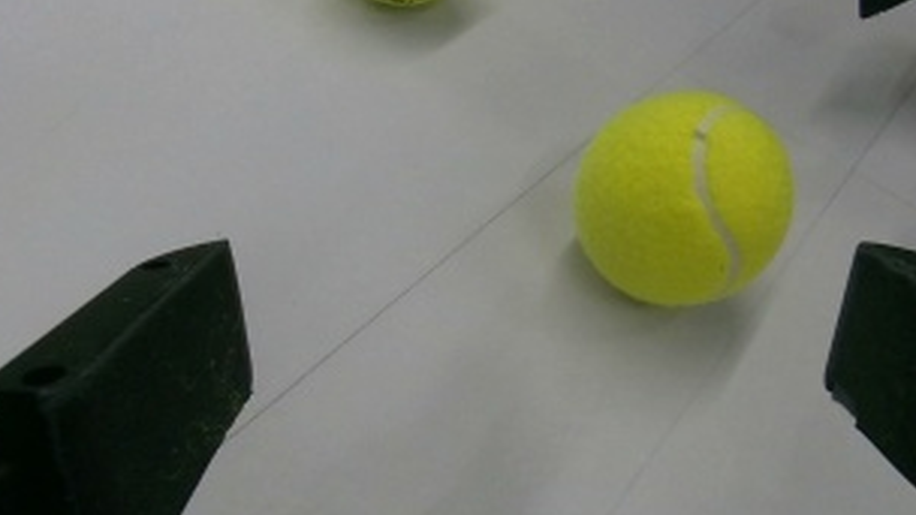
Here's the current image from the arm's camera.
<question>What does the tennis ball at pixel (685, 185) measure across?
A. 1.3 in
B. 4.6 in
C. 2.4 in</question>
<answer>C</answer>
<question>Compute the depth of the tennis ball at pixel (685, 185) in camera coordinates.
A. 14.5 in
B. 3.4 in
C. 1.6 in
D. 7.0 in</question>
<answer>D</answer>
